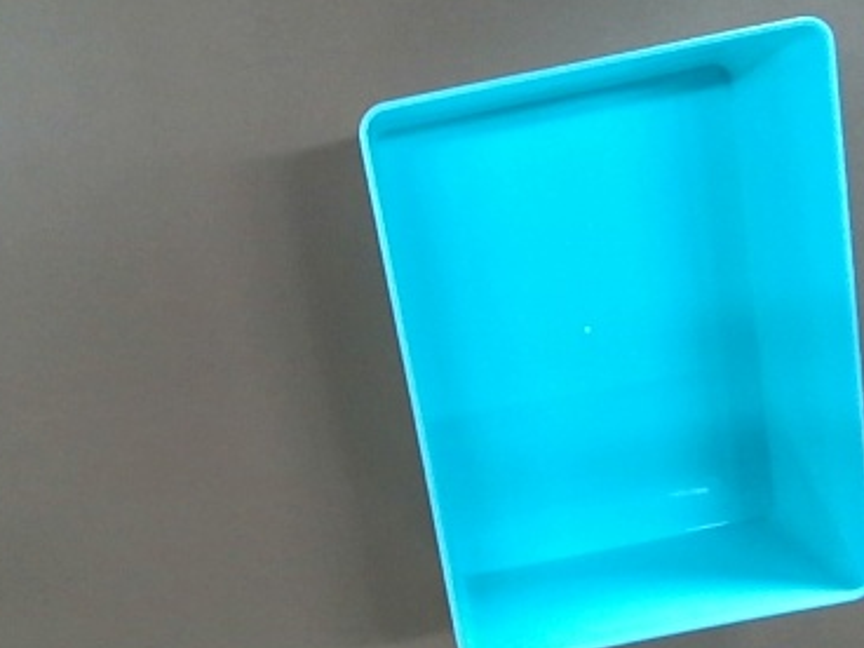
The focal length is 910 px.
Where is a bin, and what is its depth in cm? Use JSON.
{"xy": [625, 355], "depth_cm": 58.5}
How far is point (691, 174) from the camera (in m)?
0.562
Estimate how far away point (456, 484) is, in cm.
60.0
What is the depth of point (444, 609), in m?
0.616
